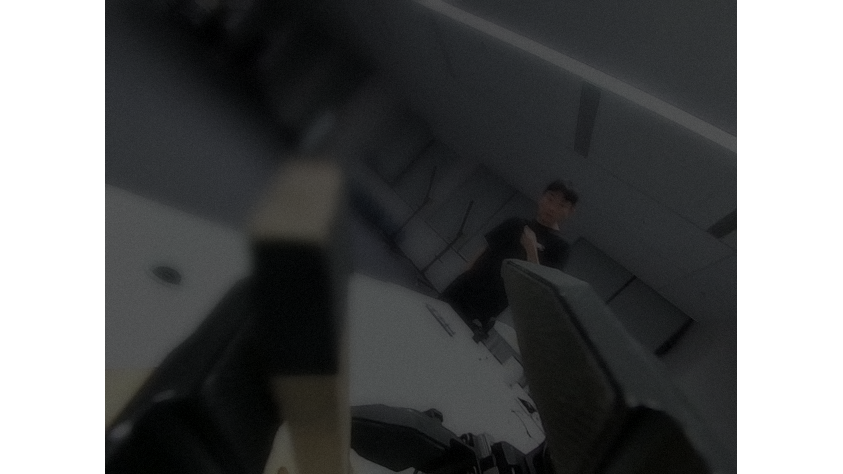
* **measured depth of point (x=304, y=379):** 61 mm
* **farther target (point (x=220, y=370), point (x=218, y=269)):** Point (x=218, y=269)
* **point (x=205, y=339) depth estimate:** 58 mm
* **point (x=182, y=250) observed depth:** 377 mm
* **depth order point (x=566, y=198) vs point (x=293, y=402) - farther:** Point (x=566, y=198)
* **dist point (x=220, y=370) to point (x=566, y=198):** 1581 mm
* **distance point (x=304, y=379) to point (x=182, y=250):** 419 mm
